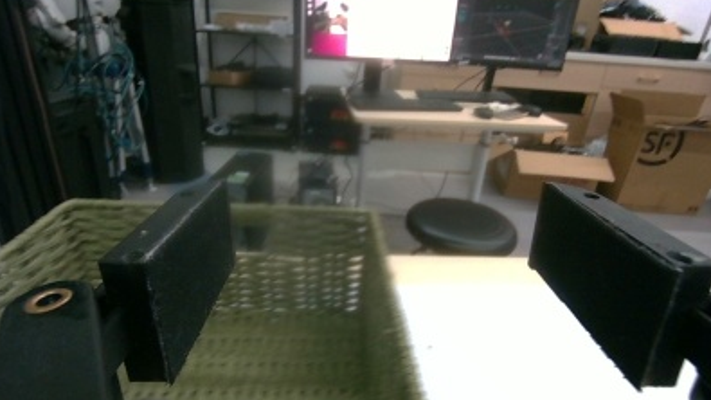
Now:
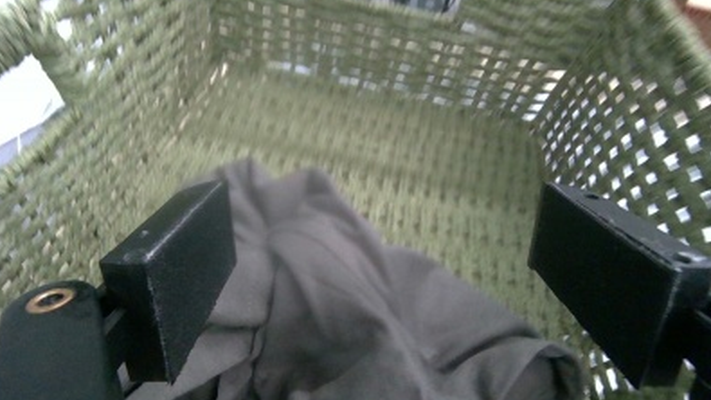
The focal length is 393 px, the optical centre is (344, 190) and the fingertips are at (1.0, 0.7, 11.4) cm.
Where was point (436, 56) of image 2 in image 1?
[266, 280]
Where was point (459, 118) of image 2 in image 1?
[297, 321]
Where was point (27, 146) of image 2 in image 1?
out of view
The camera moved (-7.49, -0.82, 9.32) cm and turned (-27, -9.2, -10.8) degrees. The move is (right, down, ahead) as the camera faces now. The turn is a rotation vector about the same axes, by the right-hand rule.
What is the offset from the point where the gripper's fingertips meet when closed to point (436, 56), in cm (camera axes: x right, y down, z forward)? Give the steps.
Same point in image 1: (266, 280)
Lens distortion: small
With the camera's turn undone = (266, 280) rotated by (27, 9.2, 10.8) degrees = (333, 82)
Parallax in x = 333 - 436 = -103 px
Pixels from centre = 333 - 344 = -11 px
Depth = (focal length * move right - pixels from centre * move ahead) / parallax = (393 * (-7.49) - (-11) * 9.32) / (-103) = (-2943.57 - (-102.52)) / (-103) = -2841.05 / (-103) = 27.6 cm
Right of the camera = (x - centre x) * depth / focal length = (436 - 344) * 27.6 / 393 = 6.5 cm
Down from the camera = (y - centre y) * depth / focal length = (56 - 190) * 27.6 / 393 = -9.4 cm
Offset = (right, down, depth) - fingertips = (6.5, -9.4, 27.6) - (1.0, 0.7, 11.4) = (5.5, -10.1, 16.2) cm
Between the fingers? no
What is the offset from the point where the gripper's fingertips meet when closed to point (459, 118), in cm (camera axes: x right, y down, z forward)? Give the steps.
Same point in image 1: (297, 321)
Lens distortion: small
With the camera's turn undone = (297, 321) rotated by (27, 9.2, 10.8) degrees = (356, 127)
Parallax in x = 356 - 459 = -103 px
Pixels from centre = 356 - 344 = 12 px
Depth = (focal length * move right - pixels from centre * move ahead) / parallax = (393 * (-7.49) - 12 * 9.32) / (-103) = (-2943.57 - 111.84) / (-103) = -3055.41 / (-103) = 29.7 cm
Right of the camera = (x - centre x) * depth / focal length = (459 - 344) * 29.7 / 393 = 8.7 cm
Down from the camera = (y - centre y) * depth / focal length = (118 - 190) * 29.7 / 393 = -5.4 cm
Offset = (right, down, depth) - fingertips = (8.7, -5.4, 29.7) - (1.0, 0.7, 11.4) = (7.7, -6.1, 18.3) cm
Between the fingers? no
